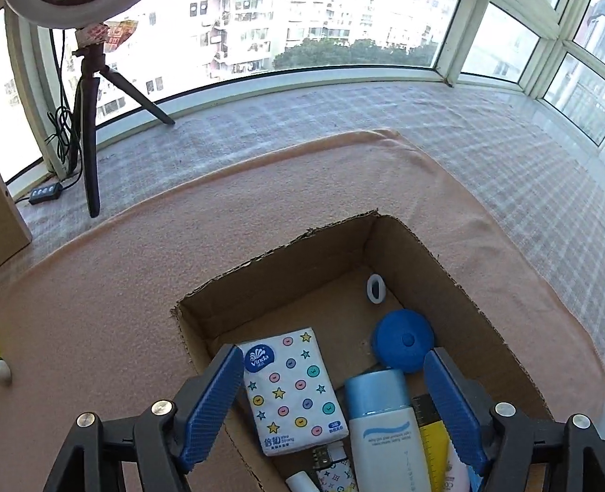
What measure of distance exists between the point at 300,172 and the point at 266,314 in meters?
0.180

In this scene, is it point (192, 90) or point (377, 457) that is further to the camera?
point (192, 90)

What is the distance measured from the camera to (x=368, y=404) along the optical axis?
16.1 centimetres

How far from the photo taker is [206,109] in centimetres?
42.1

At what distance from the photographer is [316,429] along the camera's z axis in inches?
5.75

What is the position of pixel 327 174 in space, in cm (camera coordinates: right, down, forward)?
(2.8, -8.3, 33.3)

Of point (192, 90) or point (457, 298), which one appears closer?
point (457, 298)

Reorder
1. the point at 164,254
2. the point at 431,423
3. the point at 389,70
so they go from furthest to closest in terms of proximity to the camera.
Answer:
the point at 389,70 > the point at 164,254 > the point at 431,423

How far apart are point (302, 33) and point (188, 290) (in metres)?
0.487

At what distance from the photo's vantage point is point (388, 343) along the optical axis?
7.71 inches

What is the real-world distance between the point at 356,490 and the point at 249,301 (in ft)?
0.494

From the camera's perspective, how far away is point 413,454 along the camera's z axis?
0.136m

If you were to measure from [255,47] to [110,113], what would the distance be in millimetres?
266

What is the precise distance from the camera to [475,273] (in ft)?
0.868

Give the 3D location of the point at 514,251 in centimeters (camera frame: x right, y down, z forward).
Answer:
(25.9, 0.2, 28.9)

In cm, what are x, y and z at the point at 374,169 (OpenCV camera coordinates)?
(8.8, -9.7, 34.9)

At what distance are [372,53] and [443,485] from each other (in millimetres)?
732

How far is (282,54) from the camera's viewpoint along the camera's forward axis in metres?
0.459

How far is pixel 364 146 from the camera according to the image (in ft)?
1.239

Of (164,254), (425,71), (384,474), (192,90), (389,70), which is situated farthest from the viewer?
(425,71)

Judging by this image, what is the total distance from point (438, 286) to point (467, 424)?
0.143m

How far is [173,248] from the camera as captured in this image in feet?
0.846

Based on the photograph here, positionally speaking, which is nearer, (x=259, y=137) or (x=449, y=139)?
(x=259, y=137)
